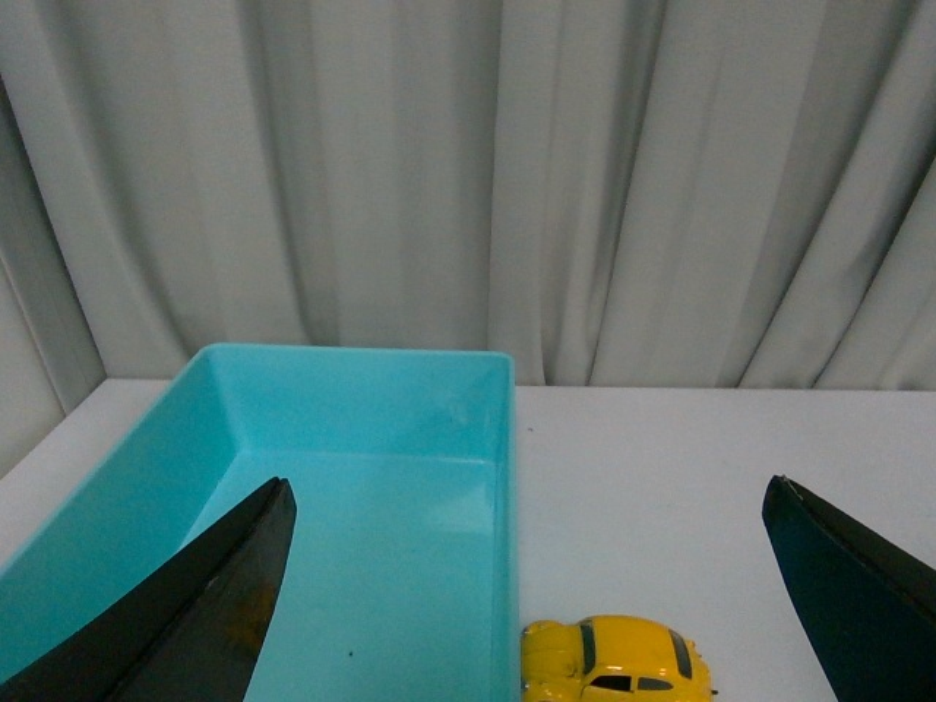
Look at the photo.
How far up or down in the gripper frame must the TCP shift to be aligned with the yellow beetle toy at 619,661 (cm)? Digits only. Positive means down.
Answer: 21.7
To grab the yellow beetle toy at 619,661, do I steer left or right?
Answer: right
The yellow beetle toy at 619,661 is how far from the camera (cm)? Digits only.
Answer: 30.1
